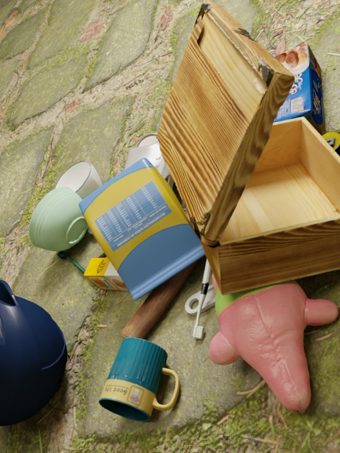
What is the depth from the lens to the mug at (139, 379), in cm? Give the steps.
Edge pixels: (157, 344), (127, 418)
Real span across the view ≈ 12.5 cm
Apparent span = √((157 − 127)² + (418 − 344)²) = 80 px
Focal length ≈ 580 px
Depth = focal length × real span ÷ apparent span = 580 × 12.5 ÷ 80 = 90.6 cm
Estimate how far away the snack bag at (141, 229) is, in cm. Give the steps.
Edge pixels: (108, 180), (170, 278)
Real span across the view ≈ 20.5 cm
Apparent span = √((170 − 108)² + (278 − 180)²) = 116 px
Depth = focal length × real span ÷ apparent span = 580 × 20.5 ÷ 116 = 102.5 cm
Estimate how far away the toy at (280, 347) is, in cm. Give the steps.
Edge pixels: (325, 299), (290, 410)
Real span across the view ≈ 16.1 cm
Apparent span = √((325 − 290)² + (410 − 299)²) = 116 px
Depth = focal length × real span ÷ apparent span = 580 × 16.1 ÷ 116 = 80.5 cm
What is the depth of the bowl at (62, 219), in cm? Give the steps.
Edge pixels: (58, 187), (58, 251)
Real span across the view ≈ 14.2 cm
Apparent span = 251 − 187 = 64 px
Depth = focal length × real span ÷ apparent span = 580 × 14.2 ÷ 64 = 128.7 cm
